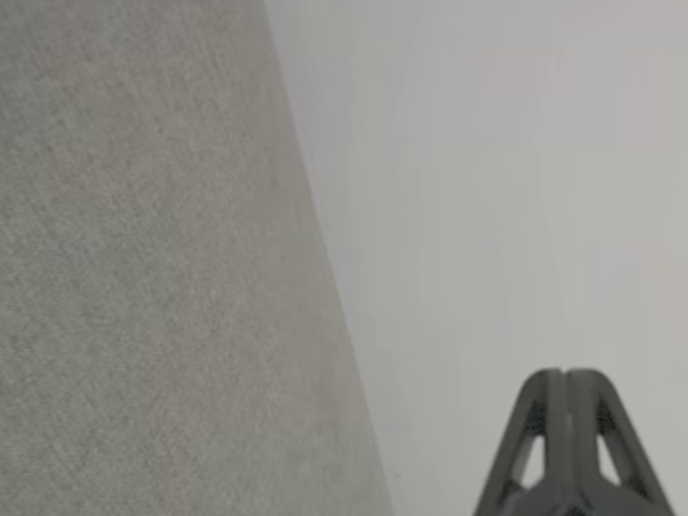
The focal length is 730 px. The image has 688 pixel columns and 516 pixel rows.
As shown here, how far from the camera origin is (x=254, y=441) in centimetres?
32.8

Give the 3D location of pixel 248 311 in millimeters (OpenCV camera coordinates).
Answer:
(-38, 22, 330)

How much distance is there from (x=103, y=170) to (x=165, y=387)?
0.073 metres

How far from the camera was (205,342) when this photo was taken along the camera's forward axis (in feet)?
0.970

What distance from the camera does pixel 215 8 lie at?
0.327 m

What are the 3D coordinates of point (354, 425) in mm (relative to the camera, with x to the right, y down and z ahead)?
(6, 104, 469)

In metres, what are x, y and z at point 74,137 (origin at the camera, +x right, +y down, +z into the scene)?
(-0.074, -0.034, 0.238)

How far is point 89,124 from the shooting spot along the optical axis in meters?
0.244

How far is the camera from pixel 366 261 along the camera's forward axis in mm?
667

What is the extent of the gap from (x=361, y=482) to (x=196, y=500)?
21.3 centimetres

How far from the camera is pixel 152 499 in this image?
260mm

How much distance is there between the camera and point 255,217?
343 millimetres

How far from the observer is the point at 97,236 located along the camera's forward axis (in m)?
0.244

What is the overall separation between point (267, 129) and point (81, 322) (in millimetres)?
162

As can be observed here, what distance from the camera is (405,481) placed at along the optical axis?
0.820m
